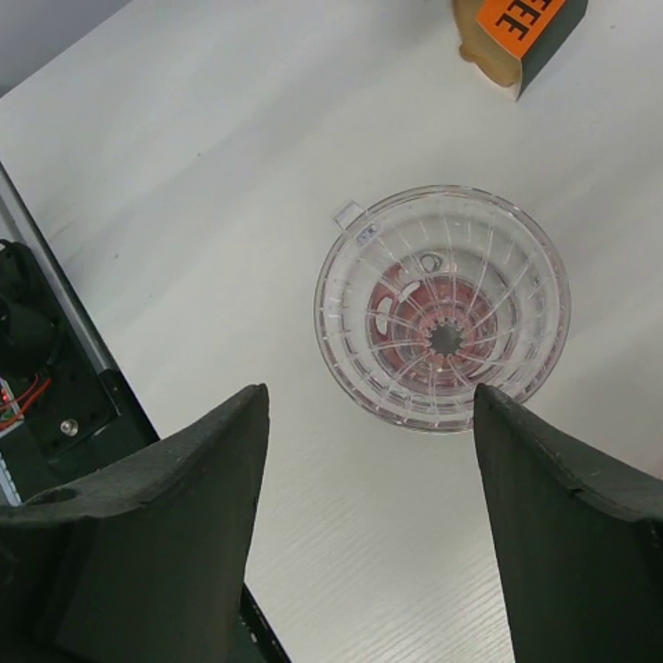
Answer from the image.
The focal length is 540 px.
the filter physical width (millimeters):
105
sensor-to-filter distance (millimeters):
280
